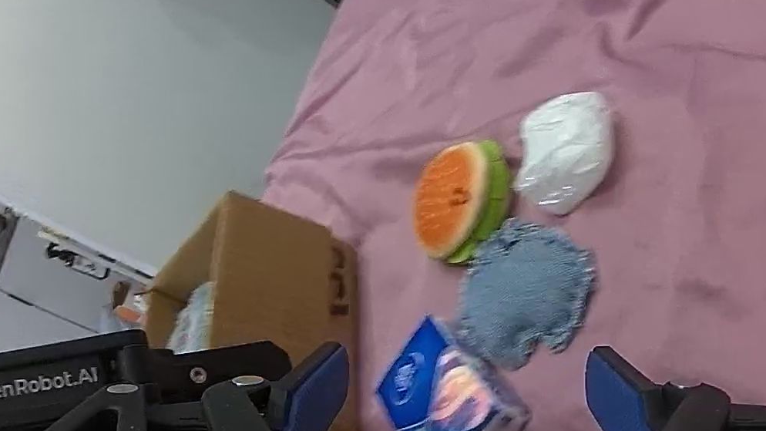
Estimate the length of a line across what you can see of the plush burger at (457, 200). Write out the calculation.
True size ≈ 6.1 cm
Endpoints: (418, 243), (503, 153)
Size in pixels = √((503 - 418)² + (243 - 153)²) = 124 px
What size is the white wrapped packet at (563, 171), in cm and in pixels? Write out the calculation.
True size ≈ 5.2 cm
Endpoints: (559, 215), (572, 93)
Size in pixels = √((572 - 559)² + (215 - 93)²) = 123 px
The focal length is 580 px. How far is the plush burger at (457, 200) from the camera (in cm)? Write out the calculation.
Depth = focal length × true size / size in pixels = 580 × 6.1 / 124 = 28.5 cm
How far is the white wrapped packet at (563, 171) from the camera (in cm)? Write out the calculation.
Depth = focal length × true size / size in pixels = 580 × 5.2 / 123 = 24.5 cm
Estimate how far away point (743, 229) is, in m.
0.182
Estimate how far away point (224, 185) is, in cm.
141.9
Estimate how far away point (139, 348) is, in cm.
11.9
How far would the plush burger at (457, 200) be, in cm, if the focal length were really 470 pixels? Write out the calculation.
Depth = focal length × true size / size in pixels = 470 × 6.1 / 124 = 23.1 cm
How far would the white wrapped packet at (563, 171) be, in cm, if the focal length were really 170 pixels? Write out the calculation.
Depth = focal length × true size / size in pixels = 170 × 5.2 / 123 = 7.2 cm
